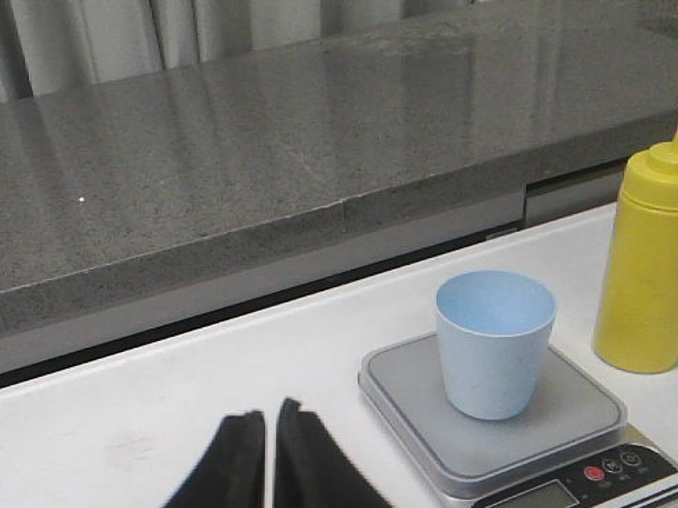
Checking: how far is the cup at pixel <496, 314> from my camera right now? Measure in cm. 47.2
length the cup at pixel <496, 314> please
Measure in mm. 100
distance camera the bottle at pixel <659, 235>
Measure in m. 0.467
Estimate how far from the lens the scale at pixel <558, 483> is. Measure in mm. 435
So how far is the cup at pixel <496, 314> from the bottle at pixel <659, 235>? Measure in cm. 12.2
